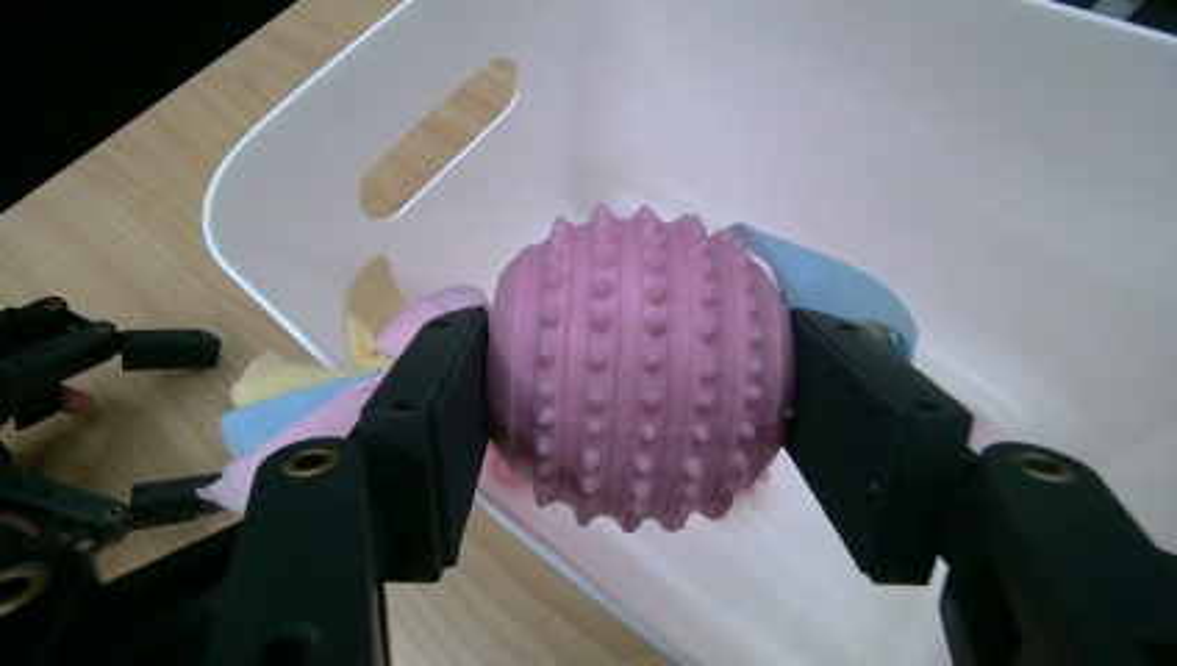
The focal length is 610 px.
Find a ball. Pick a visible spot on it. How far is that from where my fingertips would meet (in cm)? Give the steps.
Where the fingertips would meet: pixel (635, 367), depth ≈ 11.2 cm
Ball: pixel (639, 376), depth ≈ 8.9 cm
Ahead = object depth - fingertip depth = 8.9 - 11.2 = -2.3 cm
Right of the fingertips ≈ -0.1 cm
Down from the fingertips ≈ 0.0 cm
Distance = √(ahead² + right² + down²) = √((-2.3)² + (-0.1)² + 0.0²) = 2.3 cm
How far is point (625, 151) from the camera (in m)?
0.293
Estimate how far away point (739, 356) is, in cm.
9.1
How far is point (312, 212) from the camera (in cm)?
18.8
